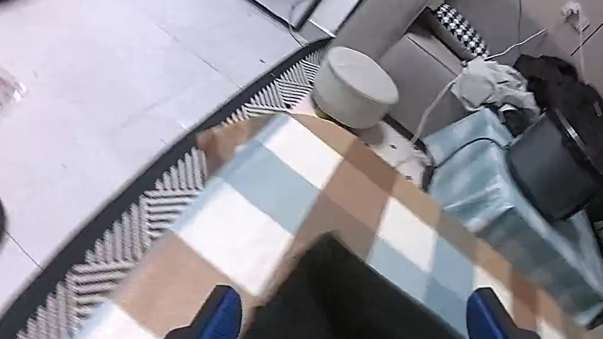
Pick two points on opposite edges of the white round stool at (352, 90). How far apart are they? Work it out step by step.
Real size: about 35.9 cm
Opposite edges: (316, 72), (391, 109)
Apparent size = sqrt((391 - 316)^2 + (109 - 72)^2) = 84 px
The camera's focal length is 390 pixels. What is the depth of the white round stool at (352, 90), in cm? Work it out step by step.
Depth = focal length * real size / apparent size = 390 * 35.9 / 84 = 166.7 cm
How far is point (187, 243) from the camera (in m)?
0.271
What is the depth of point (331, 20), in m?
2.155
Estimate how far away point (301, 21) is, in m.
2.146
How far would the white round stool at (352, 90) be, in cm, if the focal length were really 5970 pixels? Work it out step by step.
Depth = focal length * real size / apparent size = 5970 * 35.9 / 84 = 2551.5 cm
